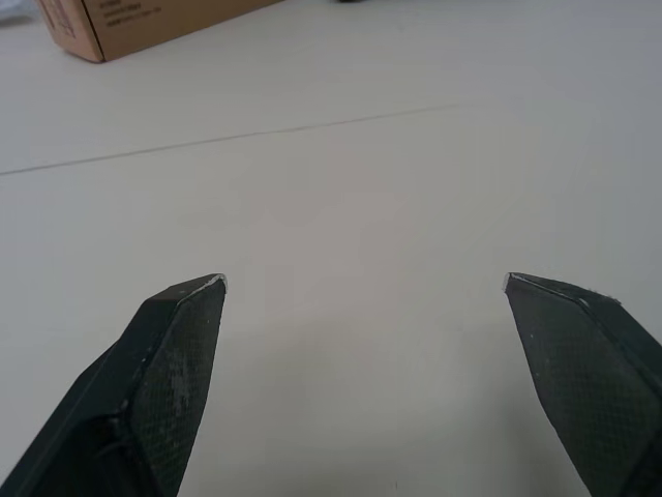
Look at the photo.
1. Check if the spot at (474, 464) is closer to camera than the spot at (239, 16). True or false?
true
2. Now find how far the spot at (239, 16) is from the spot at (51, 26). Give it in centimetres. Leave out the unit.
16.1
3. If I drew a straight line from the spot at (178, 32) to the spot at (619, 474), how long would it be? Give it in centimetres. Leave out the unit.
40.7
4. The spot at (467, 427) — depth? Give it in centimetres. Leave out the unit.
10.1
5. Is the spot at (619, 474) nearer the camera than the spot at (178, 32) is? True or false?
true
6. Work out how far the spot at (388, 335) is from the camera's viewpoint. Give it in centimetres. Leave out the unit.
12.3
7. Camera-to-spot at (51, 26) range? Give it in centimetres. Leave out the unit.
32.1
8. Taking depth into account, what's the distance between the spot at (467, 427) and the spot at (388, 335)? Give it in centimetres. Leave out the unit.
3.3
